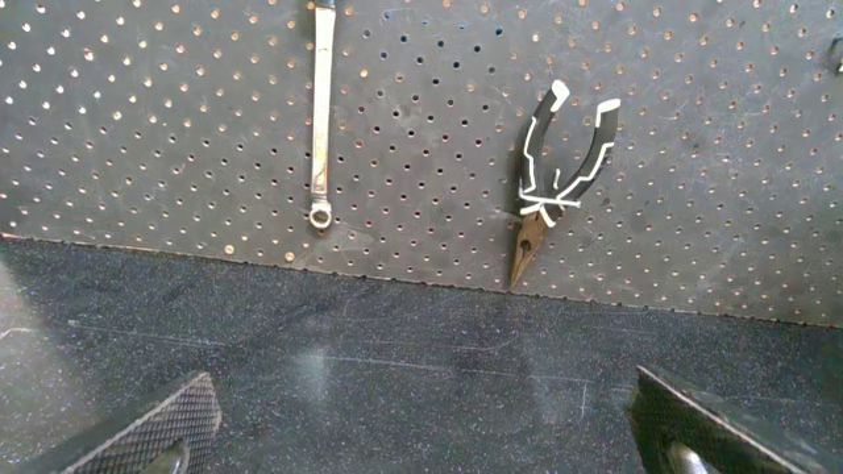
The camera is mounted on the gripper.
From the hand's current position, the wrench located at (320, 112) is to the left.
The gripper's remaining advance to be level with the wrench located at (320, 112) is 248 millimeters.
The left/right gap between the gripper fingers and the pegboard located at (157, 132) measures 214 millimeters left.
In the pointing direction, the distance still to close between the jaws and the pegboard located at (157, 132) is 246 millimeters.
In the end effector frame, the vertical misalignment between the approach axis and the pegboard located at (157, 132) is 1 millimeter up.
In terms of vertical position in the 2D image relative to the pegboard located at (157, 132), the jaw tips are further down.
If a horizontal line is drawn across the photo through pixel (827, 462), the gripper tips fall above it.
